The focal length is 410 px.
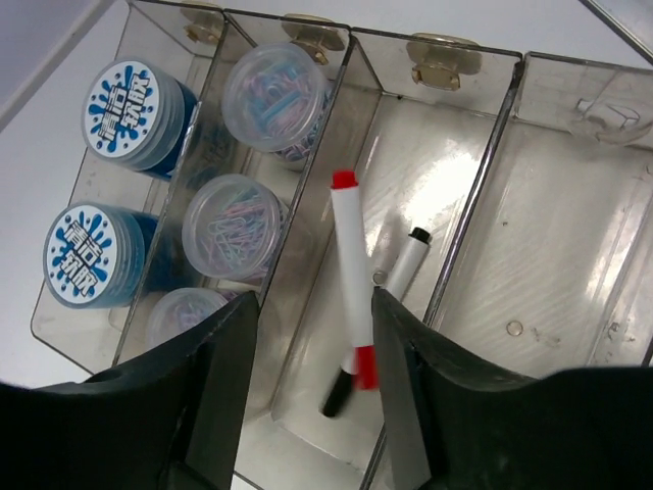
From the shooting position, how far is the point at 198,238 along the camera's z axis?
0.228 m

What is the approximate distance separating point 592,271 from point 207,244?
0.667ft

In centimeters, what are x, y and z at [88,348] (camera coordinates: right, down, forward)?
(-16.9, 7.1, 28.0)

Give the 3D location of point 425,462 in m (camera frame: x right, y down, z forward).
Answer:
(0.016, 0.036, 0.068)

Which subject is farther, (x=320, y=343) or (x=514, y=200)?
(x=320, y=343)

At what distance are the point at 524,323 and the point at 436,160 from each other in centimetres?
10.2

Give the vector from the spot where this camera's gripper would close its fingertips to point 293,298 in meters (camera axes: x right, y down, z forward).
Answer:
(-0.015, 0.010, 0.084)

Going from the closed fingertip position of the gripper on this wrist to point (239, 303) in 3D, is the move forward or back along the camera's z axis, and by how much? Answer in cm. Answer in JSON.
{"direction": "back", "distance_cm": 2.1}

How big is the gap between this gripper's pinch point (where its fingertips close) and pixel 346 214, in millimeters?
61

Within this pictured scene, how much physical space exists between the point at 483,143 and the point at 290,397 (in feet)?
0.629

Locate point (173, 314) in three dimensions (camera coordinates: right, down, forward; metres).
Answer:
(-0.088, 0.038, 0.228)

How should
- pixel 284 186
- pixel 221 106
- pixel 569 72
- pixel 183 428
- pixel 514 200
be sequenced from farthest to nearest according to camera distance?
pixel 284 186, pixel 221 106, pixel 514 200, pixel 569 72, pixel 183 428

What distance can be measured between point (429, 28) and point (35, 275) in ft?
1.213

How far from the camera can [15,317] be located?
35.1cm

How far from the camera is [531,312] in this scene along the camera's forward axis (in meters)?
0.211

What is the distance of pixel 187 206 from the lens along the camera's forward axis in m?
0.241

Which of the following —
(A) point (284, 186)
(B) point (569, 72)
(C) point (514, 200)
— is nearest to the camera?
(B) point (569, 72)

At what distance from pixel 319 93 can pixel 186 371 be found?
0.563ft

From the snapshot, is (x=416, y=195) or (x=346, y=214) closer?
(x=346, y=214)

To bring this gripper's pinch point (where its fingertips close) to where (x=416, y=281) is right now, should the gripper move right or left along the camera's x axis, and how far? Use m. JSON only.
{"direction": "right", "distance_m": 0.056}

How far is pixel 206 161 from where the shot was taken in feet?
0.808

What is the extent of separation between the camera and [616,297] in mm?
198

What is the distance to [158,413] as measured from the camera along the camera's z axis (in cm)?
6.4

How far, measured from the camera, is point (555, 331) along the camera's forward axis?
20.6 centimetres

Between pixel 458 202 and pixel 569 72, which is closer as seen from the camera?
pixel 569 72

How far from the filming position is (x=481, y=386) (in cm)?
6.0

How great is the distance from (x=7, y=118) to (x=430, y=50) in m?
0.418
